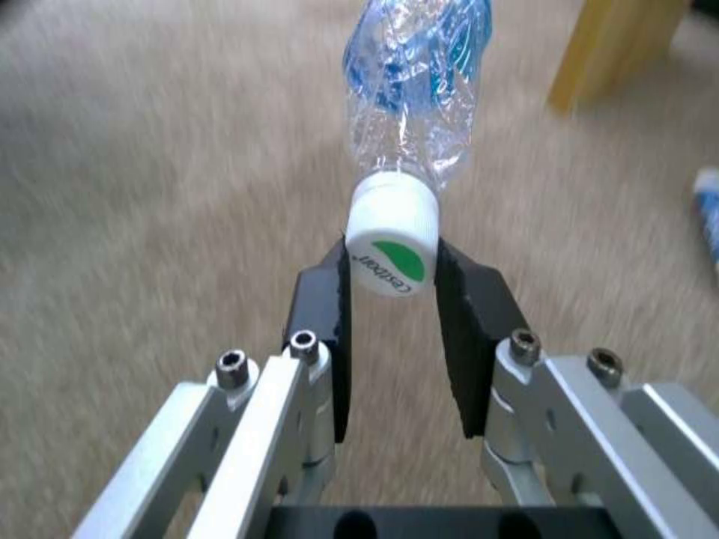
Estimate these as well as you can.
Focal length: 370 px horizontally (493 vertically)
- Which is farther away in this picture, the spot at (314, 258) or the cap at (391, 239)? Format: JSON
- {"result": "spot at (314, 258)"}
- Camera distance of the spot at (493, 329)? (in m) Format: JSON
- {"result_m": 0.085}
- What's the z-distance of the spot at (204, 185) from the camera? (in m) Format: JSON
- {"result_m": 0.250}
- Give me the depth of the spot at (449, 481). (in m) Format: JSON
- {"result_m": 0.159}
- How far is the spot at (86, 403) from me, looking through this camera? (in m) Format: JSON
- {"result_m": 0.160}
